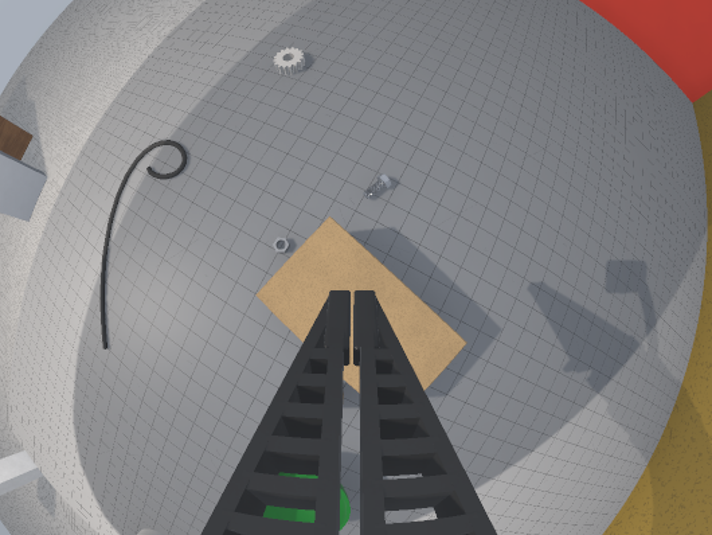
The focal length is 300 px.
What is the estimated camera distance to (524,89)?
28.8cm

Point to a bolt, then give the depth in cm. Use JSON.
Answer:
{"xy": [378, 186], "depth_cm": 26.2}

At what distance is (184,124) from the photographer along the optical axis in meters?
0.281

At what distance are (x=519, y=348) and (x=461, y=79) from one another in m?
0.299

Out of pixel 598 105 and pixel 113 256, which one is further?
pixel 598 105

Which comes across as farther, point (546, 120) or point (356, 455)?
point (546, 120)

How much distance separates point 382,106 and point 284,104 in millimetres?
104

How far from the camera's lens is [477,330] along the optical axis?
257 mm

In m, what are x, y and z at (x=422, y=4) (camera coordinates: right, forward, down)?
(0.096, 0.305, -0.371)

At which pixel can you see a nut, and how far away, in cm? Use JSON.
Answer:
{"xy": [278, 241], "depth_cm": 26.1}

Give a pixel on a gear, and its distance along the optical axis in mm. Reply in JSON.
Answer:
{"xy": [289, 55], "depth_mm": 281}

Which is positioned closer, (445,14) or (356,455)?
(356,455)

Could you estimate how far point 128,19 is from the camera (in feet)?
3.841

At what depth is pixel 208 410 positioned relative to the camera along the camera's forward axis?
24.7 centimetres

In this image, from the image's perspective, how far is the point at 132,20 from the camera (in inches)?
45.86

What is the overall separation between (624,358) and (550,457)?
14.8 cm

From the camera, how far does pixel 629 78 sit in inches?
11.85

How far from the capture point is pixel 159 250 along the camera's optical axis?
26.5cm

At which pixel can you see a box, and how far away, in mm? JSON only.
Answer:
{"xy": [358, 270], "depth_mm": 206}

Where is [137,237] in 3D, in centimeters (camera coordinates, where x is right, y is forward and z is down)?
(-23.7, 26.6, -3.1)

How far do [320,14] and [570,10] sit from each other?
48.8 cm
